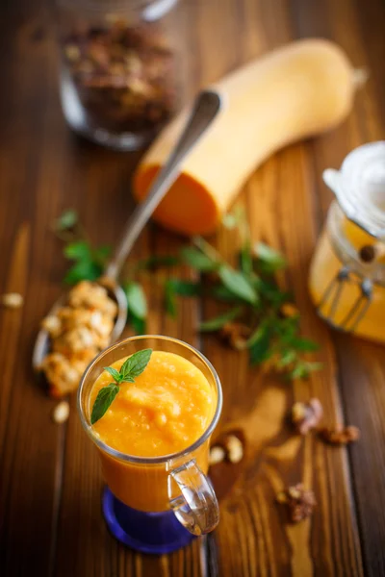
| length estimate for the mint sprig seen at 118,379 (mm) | 43 |
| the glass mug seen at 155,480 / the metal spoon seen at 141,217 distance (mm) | 182 |
